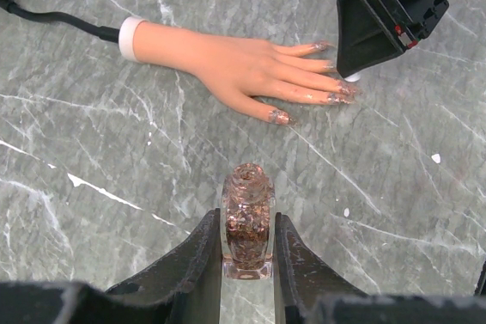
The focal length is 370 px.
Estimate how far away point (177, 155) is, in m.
0.407
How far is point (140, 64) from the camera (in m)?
0.444
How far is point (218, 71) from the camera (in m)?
0.391
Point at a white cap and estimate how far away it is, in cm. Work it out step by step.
Location: (133, 21)
Edge pixels: (126, 58), (133, 16)
Size in the image = √((133 - 126)² + (58 - 16)²) = 43 px
Physical size ≈ 4.6 cm
Distance = focal length × physical size / size in the image = 370 × 4.6 / 43 = 39.6 cm
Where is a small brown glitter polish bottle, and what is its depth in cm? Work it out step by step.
Location: (246, 200)
Edge pixels: (247, 163), (247, 279)
Size in the image = 279 - 163 = 116 px
Physical size ≈ 4.6 cm
Distance = focal length × physical size / size in the image = 370 × 4.6 / 116 = 14.7 cm
